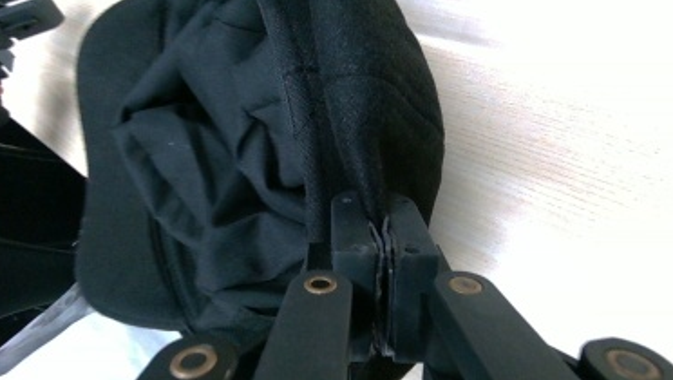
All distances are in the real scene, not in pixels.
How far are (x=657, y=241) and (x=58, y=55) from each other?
517 mm

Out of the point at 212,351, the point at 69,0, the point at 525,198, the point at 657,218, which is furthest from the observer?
the point at 69,0

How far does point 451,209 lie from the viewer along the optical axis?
0.184 metres

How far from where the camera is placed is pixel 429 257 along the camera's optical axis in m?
0.079

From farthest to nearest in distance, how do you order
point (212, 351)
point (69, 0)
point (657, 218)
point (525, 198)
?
point (69, 0) > point (525, 198) > point (657, 218) > point (212, 351)

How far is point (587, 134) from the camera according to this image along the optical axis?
0.152 metres

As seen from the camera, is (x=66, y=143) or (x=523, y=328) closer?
(x=523, y=328)

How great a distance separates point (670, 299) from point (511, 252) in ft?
0.180

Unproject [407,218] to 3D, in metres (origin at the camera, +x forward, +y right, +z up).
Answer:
(0.095, 0.017, -0.007)

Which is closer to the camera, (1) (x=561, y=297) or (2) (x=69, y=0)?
(1) (x=561, y=297)

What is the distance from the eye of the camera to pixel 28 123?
472 mm

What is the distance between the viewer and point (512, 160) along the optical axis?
0.550ft

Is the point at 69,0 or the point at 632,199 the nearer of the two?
the point at 632,199

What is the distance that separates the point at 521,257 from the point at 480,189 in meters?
0.034

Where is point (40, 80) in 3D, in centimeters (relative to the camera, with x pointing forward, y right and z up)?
(44.1, -33.4, 12.4)

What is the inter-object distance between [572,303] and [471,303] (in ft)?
0.392

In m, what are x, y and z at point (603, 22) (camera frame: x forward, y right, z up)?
(0.147, 0.099, 0.062)

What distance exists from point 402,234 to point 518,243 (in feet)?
0.341

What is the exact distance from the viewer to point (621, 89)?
145mm

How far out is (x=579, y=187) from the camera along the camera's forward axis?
6.08 inches

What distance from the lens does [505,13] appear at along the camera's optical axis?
0.541 ft

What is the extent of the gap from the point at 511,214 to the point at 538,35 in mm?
74

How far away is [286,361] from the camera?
0.177 ft
